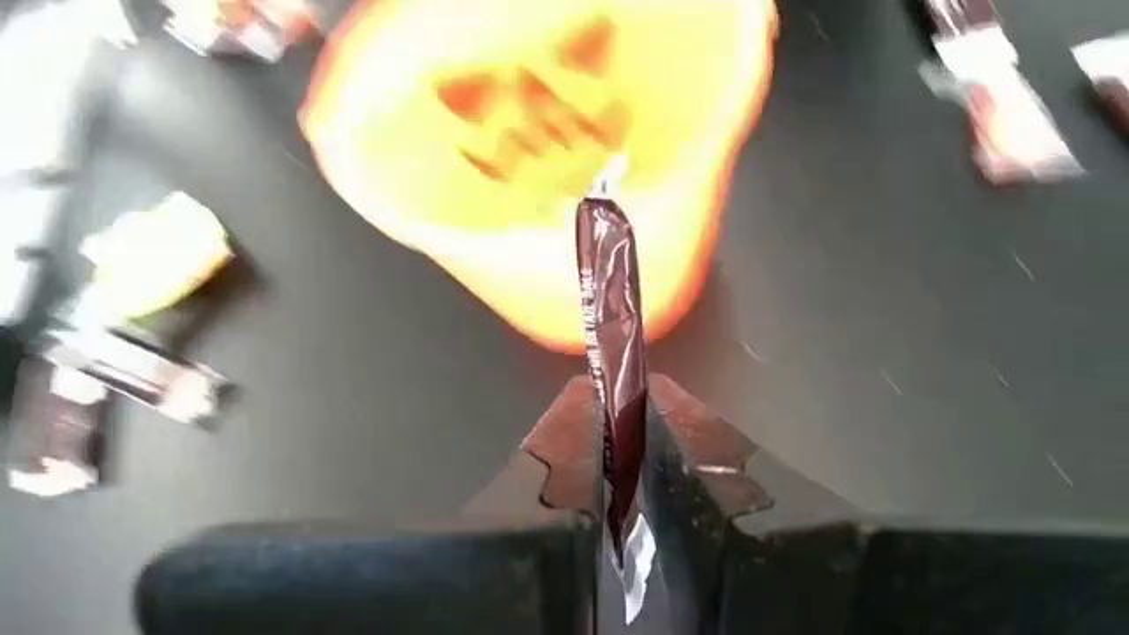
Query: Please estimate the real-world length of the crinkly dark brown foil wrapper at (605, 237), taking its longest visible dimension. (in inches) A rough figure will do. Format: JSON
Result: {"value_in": 2}
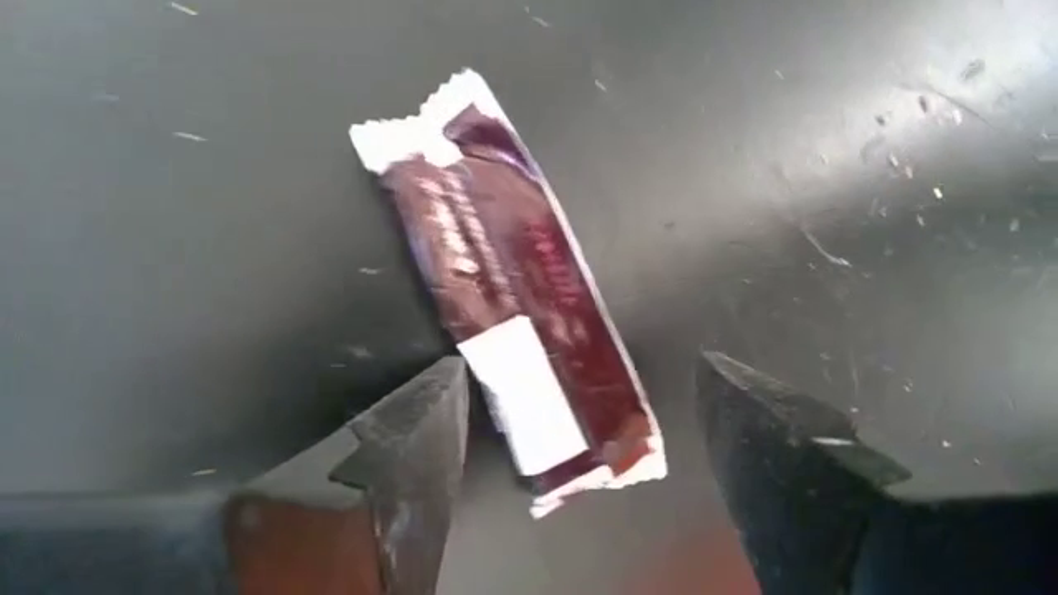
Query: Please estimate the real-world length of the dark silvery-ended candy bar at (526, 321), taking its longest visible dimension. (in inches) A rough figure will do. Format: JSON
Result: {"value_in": 4}
